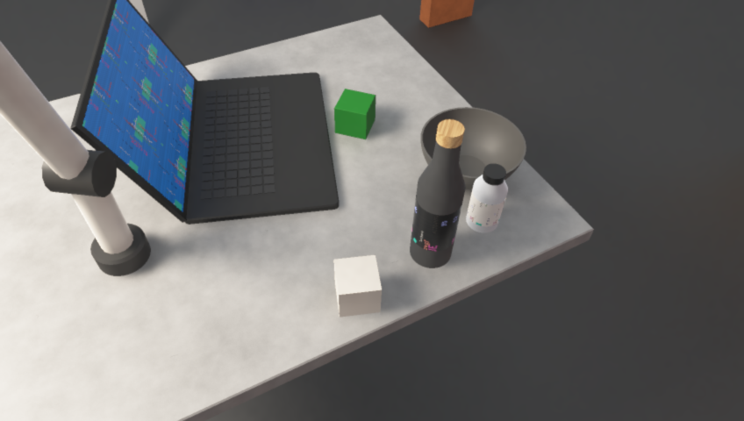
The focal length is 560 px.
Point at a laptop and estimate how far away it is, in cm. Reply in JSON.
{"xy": [203, 129], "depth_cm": 94.8}
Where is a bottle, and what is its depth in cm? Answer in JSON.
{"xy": [487, 199], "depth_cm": 77.6}
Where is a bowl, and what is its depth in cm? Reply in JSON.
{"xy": [478, 141], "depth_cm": 93.4}
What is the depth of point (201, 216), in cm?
82.3
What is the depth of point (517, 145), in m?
0.884
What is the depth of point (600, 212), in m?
1.700
